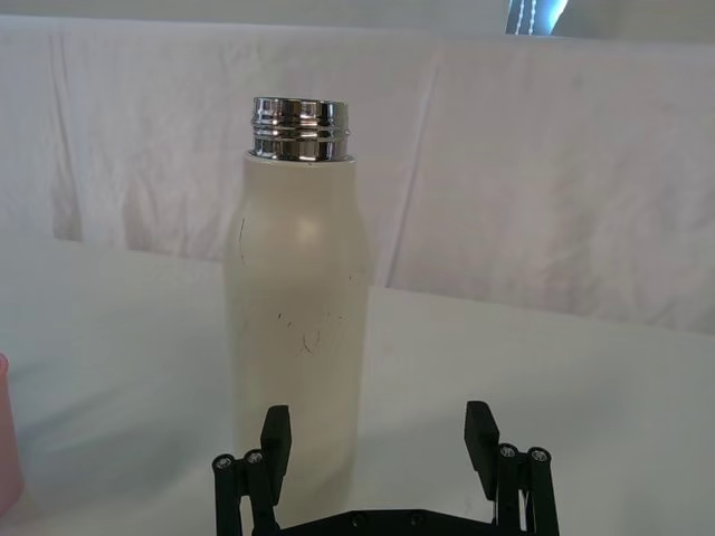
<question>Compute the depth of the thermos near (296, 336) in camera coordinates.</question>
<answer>18.5 centimetres.</answer>
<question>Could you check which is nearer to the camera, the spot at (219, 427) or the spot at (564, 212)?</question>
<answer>The spot at (219, 427).</answer>
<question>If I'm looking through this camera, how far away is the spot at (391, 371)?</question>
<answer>40.1 centimetres.</answer>
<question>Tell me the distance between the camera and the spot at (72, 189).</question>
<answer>69.3 centimetres.</answer>
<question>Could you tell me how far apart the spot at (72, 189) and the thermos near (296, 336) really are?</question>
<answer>68.7 centimetres.</answer>
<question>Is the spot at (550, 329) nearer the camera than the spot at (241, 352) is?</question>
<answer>No.</answer>
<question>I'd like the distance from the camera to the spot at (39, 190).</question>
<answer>70.5 centimetres.</answer>
